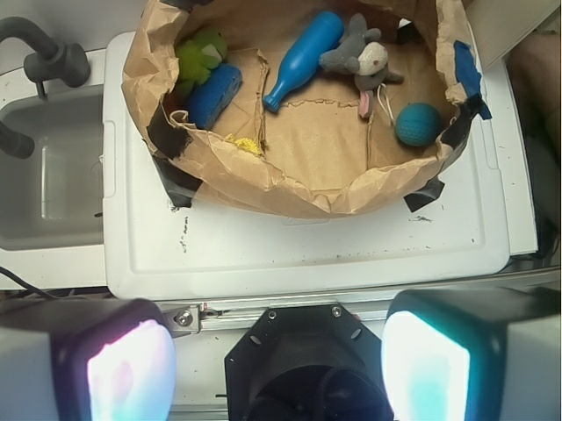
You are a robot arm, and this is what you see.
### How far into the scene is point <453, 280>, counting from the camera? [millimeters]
The camera is 282 mm from point <453, 280>.

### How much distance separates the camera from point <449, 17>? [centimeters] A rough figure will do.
Looks like 19 cm.

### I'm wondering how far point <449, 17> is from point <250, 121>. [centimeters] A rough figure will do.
approx 19 cm

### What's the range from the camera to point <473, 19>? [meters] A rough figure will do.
Looks like 0.28 m.

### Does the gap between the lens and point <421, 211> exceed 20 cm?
yes

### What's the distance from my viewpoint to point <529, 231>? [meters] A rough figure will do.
0.28 m, roughly.

